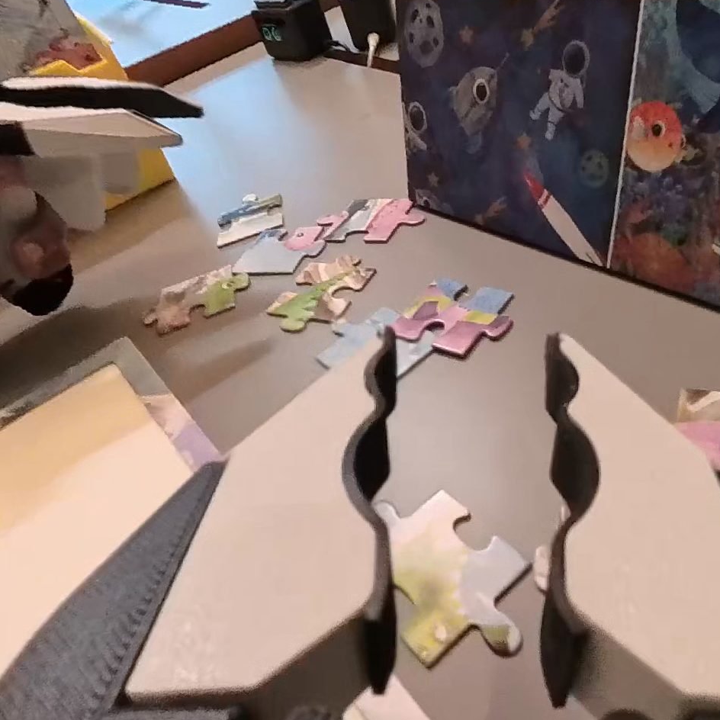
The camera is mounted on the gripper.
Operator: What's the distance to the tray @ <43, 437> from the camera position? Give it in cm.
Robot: About 33.6 cm
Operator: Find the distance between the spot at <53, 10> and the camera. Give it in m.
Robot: About 0.513 m
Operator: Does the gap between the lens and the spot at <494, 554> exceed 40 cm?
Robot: No
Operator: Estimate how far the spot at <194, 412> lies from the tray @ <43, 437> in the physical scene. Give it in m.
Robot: About 0.081 m
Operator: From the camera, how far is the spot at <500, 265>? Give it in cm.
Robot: About 31.1 cm
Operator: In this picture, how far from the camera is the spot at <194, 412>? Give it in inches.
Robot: About 12.2 in
